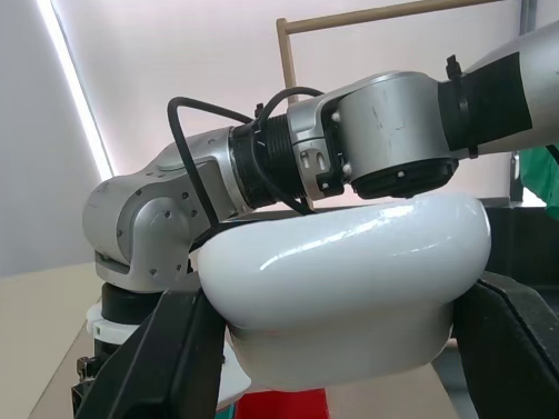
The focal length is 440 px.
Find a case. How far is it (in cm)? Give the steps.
Position in the image: (345, 288)
Edge pixels: (223, 315), (479, 275)
Span in the image = sqrt((479 - 223)^2 + (315 - 275)^2) = 259 px
Physical span: about 4.7 cm
Depth = focal length * physical span / span in the image = 440 * 4.7 / 259 = 8.0 cm
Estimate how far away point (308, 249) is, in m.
0.08
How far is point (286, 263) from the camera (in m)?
0.08
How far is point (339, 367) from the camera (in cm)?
9.5
